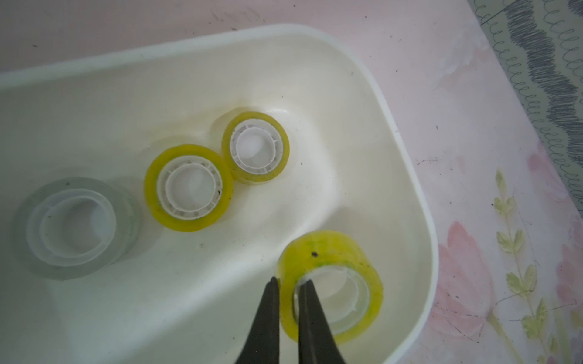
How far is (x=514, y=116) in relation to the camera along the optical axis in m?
0.272

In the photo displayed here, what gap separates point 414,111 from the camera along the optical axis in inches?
8.31

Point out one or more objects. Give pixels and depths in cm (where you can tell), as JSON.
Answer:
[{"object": "greyish roll", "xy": [76, 227], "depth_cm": 11.5}, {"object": "storage box", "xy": [407, 176]}, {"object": "yellow held roll", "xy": [331, 252], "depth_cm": 9.4}]

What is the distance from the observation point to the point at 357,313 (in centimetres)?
9.7

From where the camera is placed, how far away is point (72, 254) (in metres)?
0.108

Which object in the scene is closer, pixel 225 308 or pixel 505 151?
pixel 225 308

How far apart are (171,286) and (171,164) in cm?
7.0

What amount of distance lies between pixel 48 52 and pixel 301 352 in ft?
0.647

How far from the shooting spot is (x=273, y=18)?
0.170 metres

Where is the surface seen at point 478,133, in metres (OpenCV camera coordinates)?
(0.227, -0.048, 0.243)

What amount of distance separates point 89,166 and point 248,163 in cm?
9.3

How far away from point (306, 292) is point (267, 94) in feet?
0.434

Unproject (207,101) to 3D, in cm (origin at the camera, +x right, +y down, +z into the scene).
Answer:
(-5.7, -5.1, 14.6)

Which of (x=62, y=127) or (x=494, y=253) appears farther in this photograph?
(x=494, y=253)

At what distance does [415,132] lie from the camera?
0.684ft

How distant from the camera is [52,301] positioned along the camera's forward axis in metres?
0.108

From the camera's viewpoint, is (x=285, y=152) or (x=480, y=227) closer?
(x=285, y=152)

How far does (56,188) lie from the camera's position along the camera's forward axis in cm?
10.7
